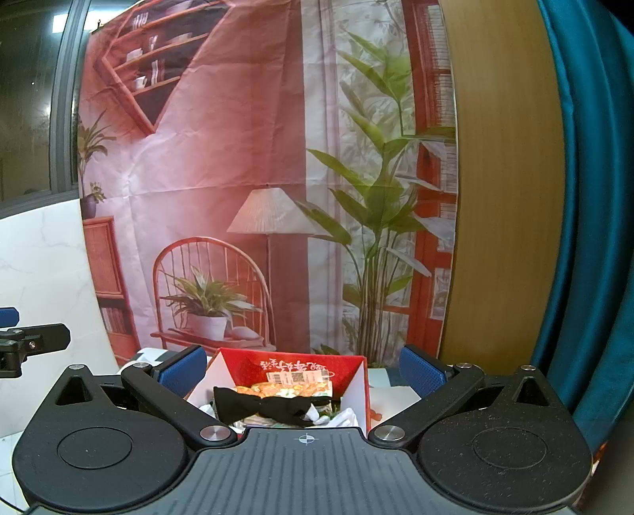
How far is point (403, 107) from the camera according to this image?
63.5 centimetres

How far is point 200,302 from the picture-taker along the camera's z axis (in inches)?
35.93

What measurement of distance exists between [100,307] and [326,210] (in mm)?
975

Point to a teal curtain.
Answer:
(587, 198)

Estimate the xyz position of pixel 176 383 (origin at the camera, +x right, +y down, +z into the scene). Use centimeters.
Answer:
(-4.6, 3.8, 9.5)

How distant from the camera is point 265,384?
0.60 metres

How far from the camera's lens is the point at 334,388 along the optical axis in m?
0.60

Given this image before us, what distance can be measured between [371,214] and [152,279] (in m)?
0.73

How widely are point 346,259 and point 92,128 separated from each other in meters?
1.02

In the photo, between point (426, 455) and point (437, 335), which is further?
point (437, 335)

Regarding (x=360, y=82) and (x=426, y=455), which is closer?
(x=426, y=455)

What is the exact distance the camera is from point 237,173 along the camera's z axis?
0.76 m

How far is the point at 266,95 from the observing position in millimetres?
678

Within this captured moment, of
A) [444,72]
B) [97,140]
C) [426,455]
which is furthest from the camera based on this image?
[97,140]

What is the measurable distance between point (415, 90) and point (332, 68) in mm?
222

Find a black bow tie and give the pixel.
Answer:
[270,408]

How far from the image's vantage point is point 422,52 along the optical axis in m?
0.57

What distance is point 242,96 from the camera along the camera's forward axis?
0.69 m

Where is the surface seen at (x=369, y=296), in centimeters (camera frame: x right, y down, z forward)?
(17.9, 5.2, 81.2)
